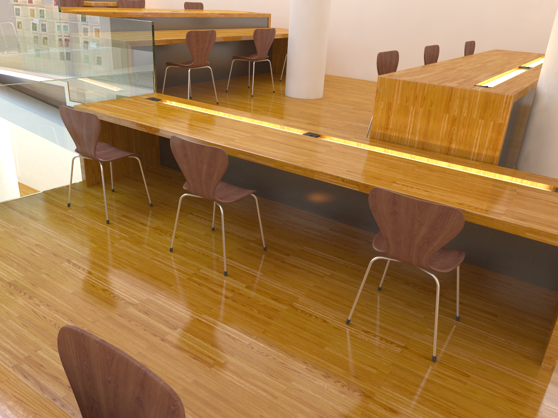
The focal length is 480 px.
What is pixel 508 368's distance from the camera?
204cm

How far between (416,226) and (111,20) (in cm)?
323

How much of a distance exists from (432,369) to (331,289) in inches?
26.6

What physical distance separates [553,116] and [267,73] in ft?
15.2

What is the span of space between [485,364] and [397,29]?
17.3 feet

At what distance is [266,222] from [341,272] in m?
0.74

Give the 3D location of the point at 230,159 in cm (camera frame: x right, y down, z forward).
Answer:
(-37, -38, 367)

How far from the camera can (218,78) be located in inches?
240

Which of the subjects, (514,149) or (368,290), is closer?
(368,290)

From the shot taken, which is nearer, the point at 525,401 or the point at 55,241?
the point at 525,401

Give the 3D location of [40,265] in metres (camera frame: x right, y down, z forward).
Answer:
(-1.27, 0.30, 2.57)

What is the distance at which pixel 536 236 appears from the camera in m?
1.90

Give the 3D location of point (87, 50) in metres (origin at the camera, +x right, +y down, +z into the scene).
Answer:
(-1.67, -1.38, 4.21)

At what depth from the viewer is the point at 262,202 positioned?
3527 millimetres

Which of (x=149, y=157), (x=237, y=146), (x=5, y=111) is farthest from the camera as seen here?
(x=149, y=157)

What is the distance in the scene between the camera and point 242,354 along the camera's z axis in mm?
2024

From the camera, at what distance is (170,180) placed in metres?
3.82

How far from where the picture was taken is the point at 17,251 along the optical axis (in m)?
2.69

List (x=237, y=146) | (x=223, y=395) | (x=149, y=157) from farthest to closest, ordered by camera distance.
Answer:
(x=149, y=157)
(x=237, y=146)
(x=223, y=395)

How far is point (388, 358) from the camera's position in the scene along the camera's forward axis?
6.72 feet

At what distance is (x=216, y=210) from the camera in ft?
11.0

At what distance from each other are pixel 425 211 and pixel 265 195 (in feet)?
6.08

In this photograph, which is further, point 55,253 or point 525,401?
point 55,253
